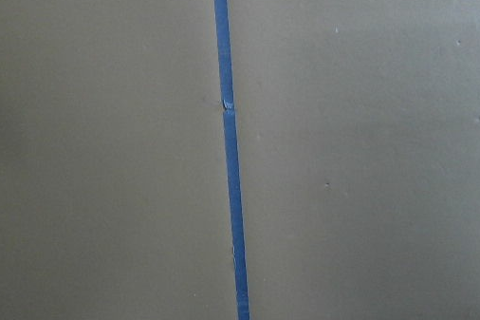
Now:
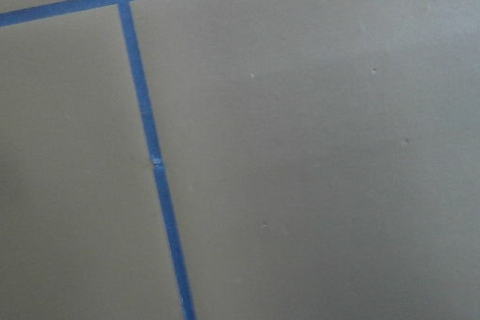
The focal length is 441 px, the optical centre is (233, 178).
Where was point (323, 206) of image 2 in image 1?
[387, 173]
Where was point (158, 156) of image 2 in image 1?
[231, 100]
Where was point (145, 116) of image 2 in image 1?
[223, 57]
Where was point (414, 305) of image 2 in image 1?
[461, 282]
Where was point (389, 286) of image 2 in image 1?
[440, 261]
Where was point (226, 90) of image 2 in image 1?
[308, 42]
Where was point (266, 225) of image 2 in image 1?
[328, 184]
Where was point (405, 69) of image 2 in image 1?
out of view
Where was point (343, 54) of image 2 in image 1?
[431, 21]
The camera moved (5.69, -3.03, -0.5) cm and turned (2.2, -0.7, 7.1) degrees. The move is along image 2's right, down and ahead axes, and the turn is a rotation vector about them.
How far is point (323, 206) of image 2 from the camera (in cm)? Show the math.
Match in image 1: (387, 173)
Lens distortion: small
Corrected for the turn = (387, 173) rotated by (-2.2, 0.7, -7.1) degrees = (392, 170)
Shift in x = 392 - 323 = 69 px
Pixels from centre = 392 - 233 = 159 px
Depth = (focal length × move right - pixels from centre × move ahead) / shift = (441 × 5.69 - 159 × (-0.5)) / 69 = (2509.29 - (-79.5)) / 69 = 2588.79 / 69 = 37.5 cm
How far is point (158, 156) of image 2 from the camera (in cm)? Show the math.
Match in image 1: (231, 100)
Lens distortion: small
Corrected for the turn = (231, 100) rotated by (-2.2, 0.7, -7.1) degrees = (228, 118)
Shift in x = 228 - 158 = 70 px
Pixels from centre = 228 - 233 = -5 px
Depth = (focal length × move right - pixels from centre × move ahead) / shift = (441 × 5.69 - (-5) × (-0.5)) / 70 = (2509.29 - 2.5) / 70 = 2506.79 / 70 = 35.8 cm
